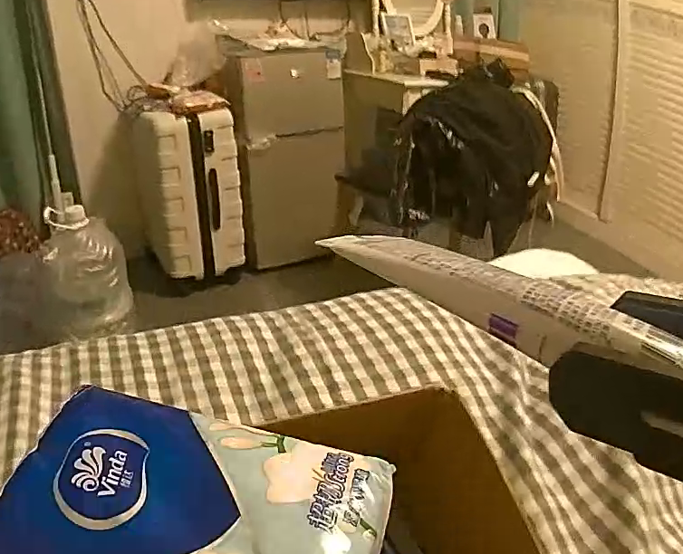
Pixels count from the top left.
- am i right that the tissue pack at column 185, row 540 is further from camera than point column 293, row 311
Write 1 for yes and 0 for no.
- 0
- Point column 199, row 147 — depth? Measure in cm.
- From the lens, point column 199, row 147 is about 166 cm away.
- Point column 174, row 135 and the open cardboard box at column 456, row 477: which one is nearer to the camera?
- Checking point column 174, row 135 against the open cardboard box at column 456, row 477, the one with less depth is the open cardboard box at column 456, row 477.
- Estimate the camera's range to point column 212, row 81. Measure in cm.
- From the lens, point column 212, row 81 is about 181 cm away.
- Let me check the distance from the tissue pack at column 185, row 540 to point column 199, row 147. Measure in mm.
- As the crow flies, the tissue pack at column 185, row 540 to point column 199, row 147 is 1695 mm.
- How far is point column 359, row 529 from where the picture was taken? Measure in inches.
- Along the camera's viewing axis, point column 359, row 529 is 3 in out.
